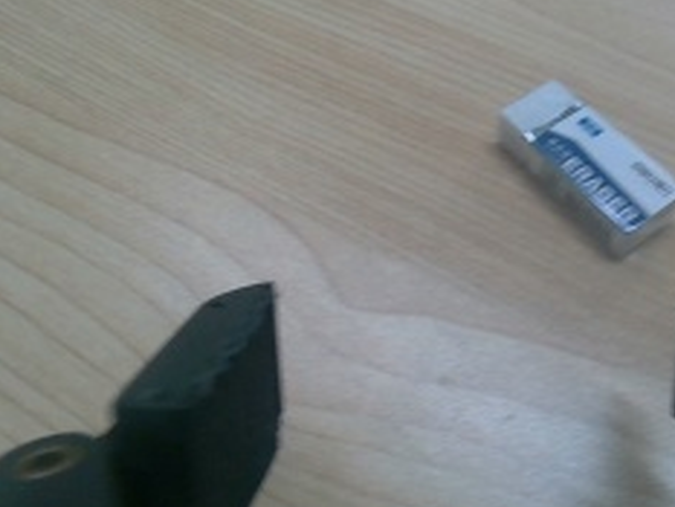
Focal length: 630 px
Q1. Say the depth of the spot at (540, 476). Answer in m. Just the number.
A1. 0.112

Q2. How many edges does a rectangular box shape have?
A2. A rectangular box shape has 12 edges.

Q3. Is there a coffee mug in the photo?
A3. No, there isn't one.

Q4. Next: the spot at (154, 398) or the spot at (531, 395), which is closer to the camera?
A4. spot at (154, 398)

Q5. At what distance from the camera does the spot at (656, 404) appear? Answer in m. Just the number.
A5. 0.114

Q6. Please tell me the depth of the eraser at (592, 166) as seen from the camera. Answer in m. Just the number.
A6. 0.132

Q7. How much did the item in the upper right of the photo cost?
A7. The photo doesn't show its price, so I can't tell.

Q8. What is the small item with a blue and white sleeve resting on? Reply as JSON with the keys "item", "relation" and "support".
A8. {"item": "eraser", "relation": "on", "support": "wooden surface"}

